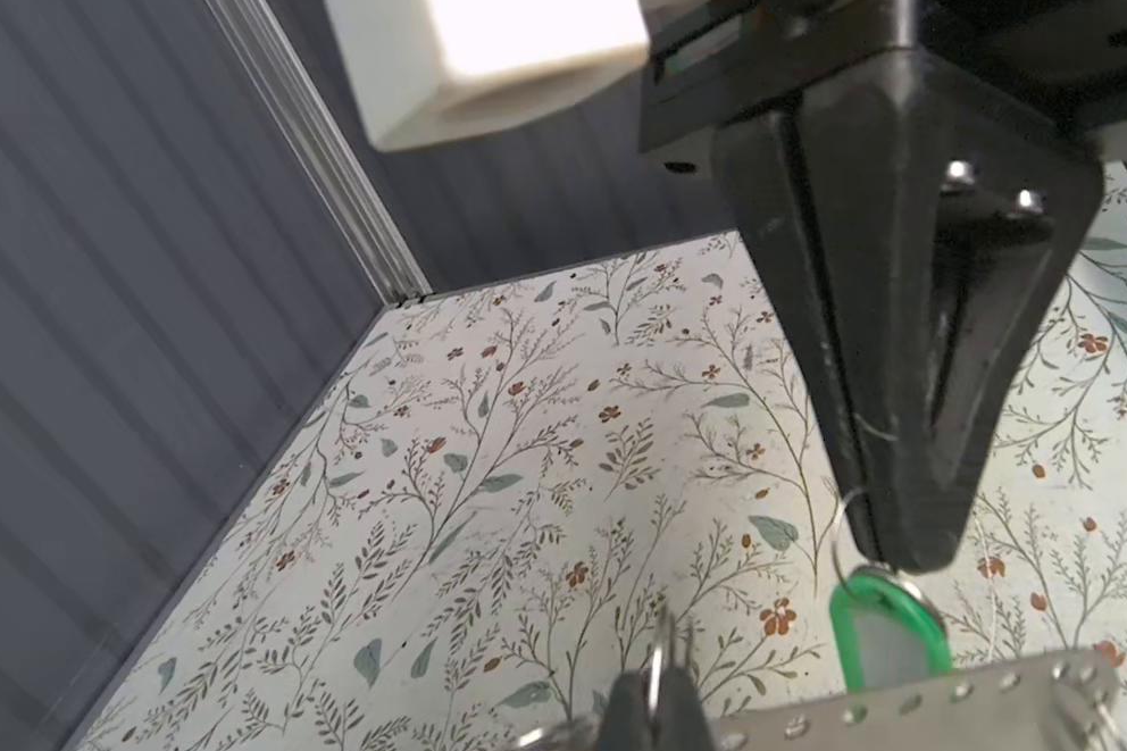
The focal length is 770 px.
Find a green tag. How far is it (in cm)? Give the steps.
Pixel: (893, 643)
Endpoints: (834, 638), (933, 613)
Apparent span = √((933 - 834)² + (638 - 613)²) = 102 px
Physical span ≈ 1.8 cm
Distance from the camera = focal length × physical span / apparent span = 770 × 1.8 / 102 = 13.6 cm
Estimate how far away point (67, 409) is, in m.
0.56
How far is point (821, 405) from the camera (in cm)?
13.7
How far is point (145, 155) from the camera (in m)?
0.64
